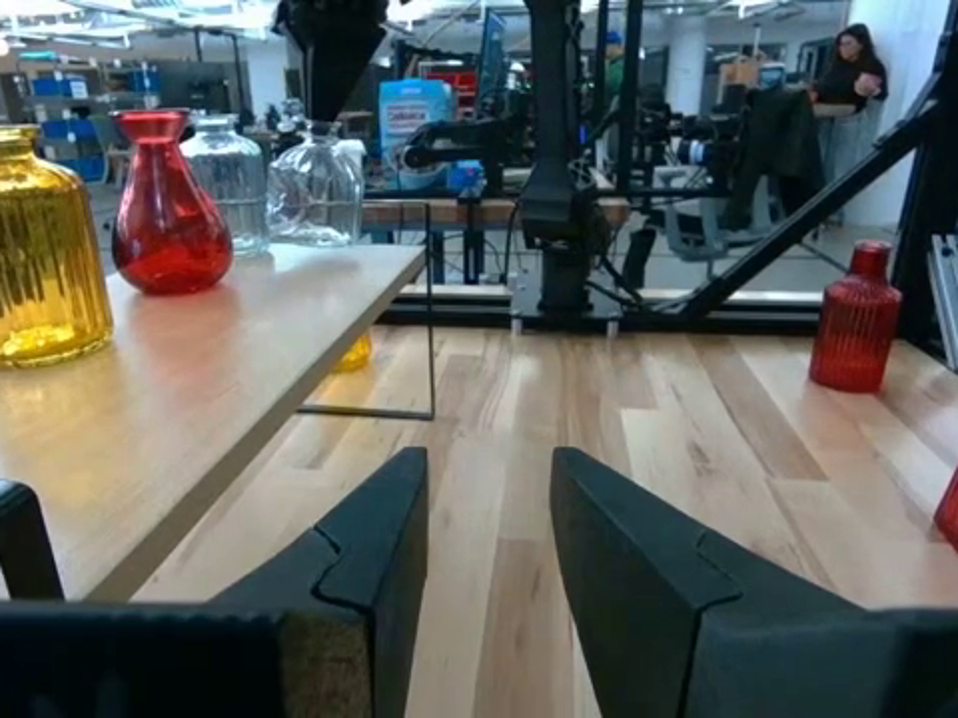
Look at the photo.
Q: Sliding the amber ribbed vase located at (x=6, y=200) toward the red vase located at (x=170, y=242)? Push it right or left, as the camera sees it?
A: right
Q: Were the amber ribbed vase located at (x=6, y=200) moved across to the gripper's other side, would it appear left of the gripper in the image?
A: no
